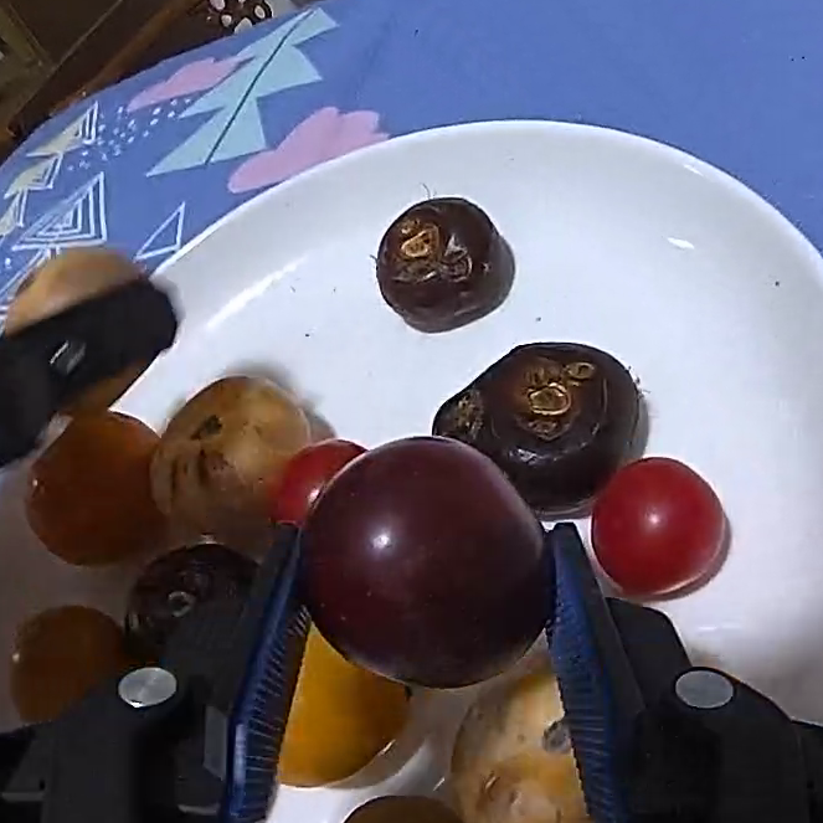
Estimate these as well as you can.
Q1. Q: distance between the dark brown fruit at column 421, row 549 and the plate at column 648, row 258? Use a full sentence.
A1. Taking depth into account, the dark brown fruit at column 421, row 549 and the plate at column 648, row 258 are 12.7 cm apart.

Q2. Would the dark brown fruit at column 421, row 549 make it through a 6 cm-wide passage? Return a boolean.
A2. True

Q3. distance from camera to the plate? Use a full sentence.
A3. The z-distance from the camera to the plate is 20.0 cm.

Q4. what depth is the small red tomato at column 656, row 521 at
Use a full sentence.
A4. From the viewpoint of this photo, the small red tomato at column 656, row 521 is 14.0 cm away.

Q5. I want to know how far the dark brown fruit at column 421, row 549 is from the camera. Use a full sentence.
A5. In camera coordinates, the dark brown fruit at column 421, row 549 has a depth of 10.0 cm.

